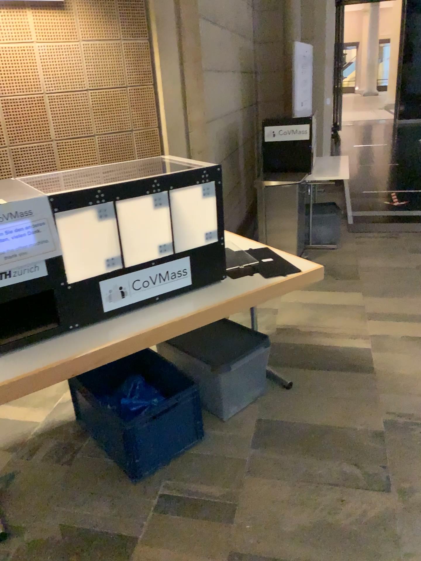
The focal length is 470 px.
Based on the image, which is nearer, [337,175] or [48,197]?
[48,197]

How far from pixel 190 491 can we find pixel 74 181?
1342 millimetres

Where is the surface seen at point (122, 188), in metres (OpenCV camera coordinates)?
(-0.32, -0.31, 1.70)

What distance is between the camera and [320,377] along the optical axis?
2.62 metres

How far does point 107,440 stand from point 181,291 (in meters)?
0.79

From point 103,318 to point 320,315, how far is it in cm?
188

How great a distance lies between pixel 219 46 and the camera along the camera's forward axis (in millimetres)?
4309

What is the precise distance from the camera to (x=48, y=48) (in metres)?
2.50

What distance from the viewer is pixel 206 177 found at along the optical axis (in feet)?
6.19

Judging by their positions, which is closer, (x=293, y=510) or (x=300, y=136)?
(x=293, y=510)

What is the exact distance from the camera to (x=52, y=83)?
8.42 ft

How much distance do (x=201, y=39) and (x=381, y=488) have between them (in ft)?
12.1

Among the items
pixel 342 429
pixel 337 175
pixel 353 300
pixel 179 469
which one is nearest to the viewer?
pixel 179 469

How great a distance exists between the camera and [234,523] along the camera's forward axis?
179cm

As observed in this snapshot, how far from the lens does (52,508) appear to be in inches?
75.1

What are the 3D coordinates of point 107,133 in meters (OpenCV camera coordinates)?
(-0.62, -0.85, 2.83)

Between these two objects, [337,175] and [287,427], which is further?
[337,175]

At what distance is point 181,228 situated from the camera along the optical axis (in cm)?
190

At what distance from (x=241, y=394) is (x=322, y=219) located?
2767 mm

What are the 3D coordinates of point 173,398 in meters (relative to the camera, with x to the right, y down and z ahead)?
(-0.16, 0.55, 2.08)

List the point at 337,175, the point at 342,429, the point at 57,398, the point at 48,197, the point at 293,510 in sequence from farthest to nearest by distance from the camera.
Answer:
the point at 337,175
the point at 57,398
the point at 342,429
the point at 293,510
the point at 48,197

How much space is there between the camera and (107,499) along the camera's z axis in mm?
1937

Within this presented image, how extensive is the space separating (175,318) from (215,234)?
0.41 meters
